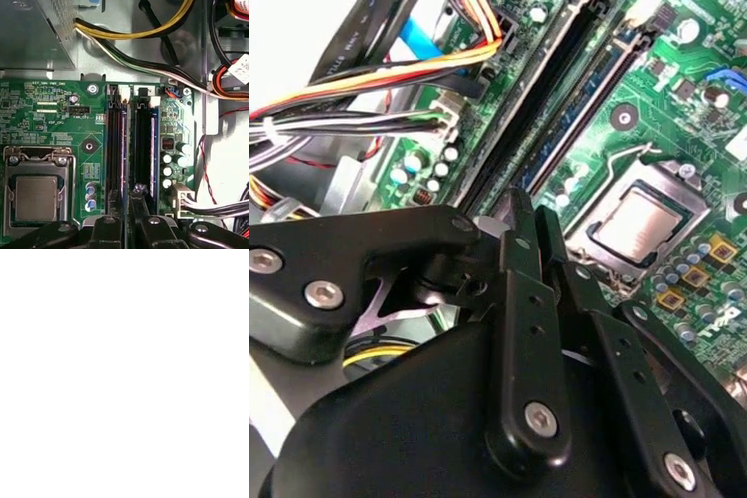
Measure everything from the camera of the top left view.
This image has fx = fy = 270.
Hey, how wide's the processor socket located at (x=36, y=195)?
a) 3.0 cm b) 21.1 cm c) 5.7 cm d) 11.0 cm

a)

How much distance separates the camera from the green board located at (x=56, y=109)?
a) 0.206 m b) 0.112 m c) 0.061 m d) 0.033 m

a)

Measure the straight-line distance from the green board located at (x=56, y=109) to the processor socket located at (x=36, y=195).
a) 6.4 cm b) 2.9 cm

a)

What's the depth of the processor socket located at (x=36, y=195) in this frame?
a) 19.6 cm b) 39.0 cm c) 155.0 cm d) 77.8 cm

a)

